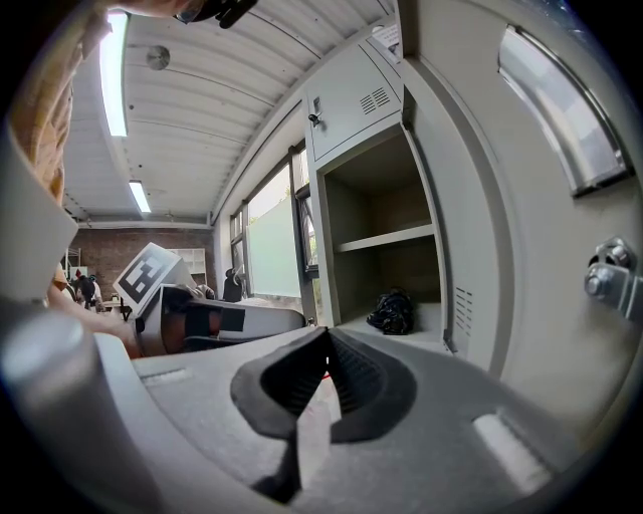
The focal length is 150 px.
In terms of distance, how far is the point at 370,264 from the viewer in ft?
1.95

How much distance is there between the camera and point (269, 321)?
124 mm

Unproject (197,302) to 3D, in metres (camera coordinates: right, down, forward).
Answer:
(-0.107, 0.042, 0.106)

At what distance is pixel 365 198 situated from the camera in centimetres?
64.1

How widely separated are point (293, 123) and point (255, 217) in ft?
5.77

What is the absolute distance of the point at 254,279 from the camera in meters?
2.68

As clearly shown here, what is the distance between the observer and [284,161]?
6.192 ft

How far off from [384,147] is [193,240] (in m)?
4.91

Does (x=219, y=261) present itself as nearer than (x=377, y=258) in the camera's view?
No

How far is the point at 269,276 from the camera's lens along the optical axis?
2.25m

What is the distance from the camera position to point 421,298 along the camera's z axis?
0.49 m

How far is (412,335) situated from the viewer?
10.07 inches

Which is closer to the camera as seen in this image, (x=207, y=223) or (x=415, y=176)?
(x=415, y=176)

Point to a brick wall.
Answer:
[99,243]

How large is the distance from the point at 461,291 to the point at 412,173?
453mm

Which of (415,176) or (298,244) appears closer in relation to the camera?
(415,176)

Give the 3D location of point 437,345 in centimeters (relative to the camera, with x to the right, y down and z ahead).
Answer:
(20.2, 16.2, 20.5)

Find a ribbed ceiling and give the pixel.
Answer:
(201, 91)

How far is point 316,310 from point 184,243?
4.18m
